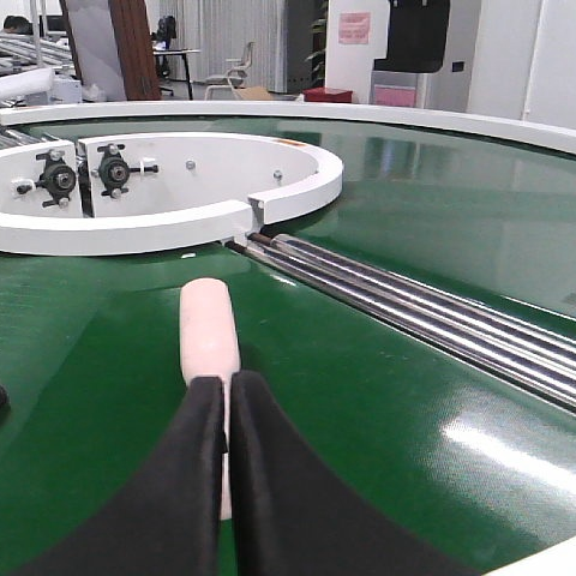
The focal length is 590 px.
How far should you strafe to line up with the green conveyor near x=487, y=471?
Right: 15.8 cm.
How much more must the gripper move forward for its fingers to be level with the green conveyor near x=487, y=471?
18.4 cm.
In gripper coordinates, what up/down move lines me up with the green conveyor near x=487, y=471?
Down: 16.9 cm.
